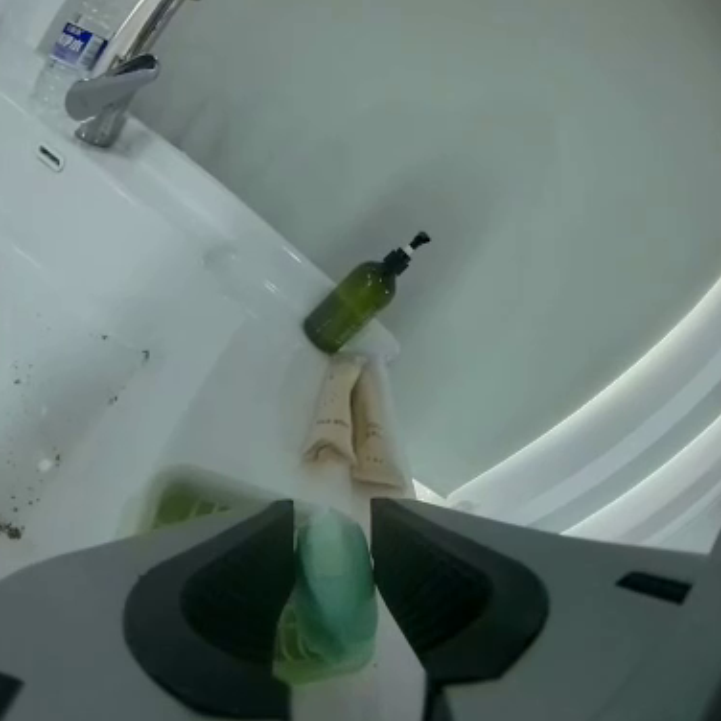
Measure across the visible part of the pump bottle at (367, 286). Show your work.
True size ≈ 5.9 cm
Edges: (351, 269), (386, 305)
Size in the image = √((386 − 351)² + (305 − 269)²) = 50 px
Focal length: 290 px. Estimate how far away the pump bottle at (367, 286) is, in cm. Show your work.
Distance = focal length × true size ÷ size in the image = 290 × 5.9 ÷ 50 = 34.2 cm
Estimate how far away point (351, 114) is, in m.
0.432
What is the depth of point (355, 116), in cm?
43.4
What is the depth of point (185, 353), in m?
0.258
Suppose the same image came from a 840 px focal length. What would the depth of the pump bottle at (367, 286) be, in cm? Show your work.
Distance = focal length × true size ÷ size in the image = 840 × 5.9 ÷ 50 = 99.1 cm
